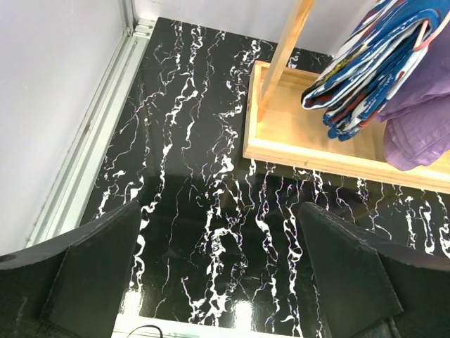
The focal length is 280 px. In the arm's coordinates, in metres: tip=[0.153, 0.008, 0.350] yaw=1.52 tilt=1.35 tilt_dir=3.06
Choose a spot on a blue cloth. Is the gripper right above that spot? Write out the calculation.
Blue cloth: at (377, 59)
Going straight down, the gripper lands at: (192, 277)
Gap right in the image ≈ 0.237 m
Gap up in the image ≈ 0.276 m
Image right, in the arm's axes = (cos(yaw), sin(yaw)) = (cos(1.52), sin(1.52)) = (0.051, 0.999)
Image up, in the arm's axes = (-sin(yaw), cos(yaw)) = (-0.999, 0.051)
Move = gap right · image right + gap up · image up = 0.237 · (0.051, 0.999) + 0.276 · (-0.999, 0.051) = (-0.264, 0.251) m
New position = tip + move = (0.153, 0.008) + (-0.264, 0.251) = (-0.111, 0.259) m
Distance to move = √((-0.264)² + 0.251²) = 0.364 m
Lined up (within 0.02 m)? 0.364 ≥ 0.02, so no
